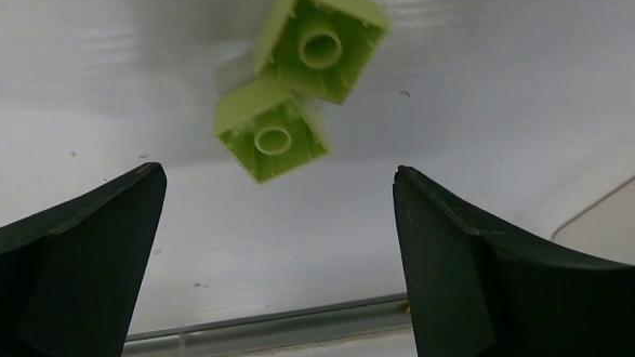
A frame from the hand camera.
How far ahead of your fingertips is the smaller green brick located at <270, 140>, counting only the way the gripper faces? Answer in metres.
0.013 metres.
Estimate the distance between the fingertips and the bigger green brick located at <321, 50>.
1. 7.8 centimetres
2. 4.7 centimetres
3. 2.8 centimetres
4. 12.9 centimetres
2.
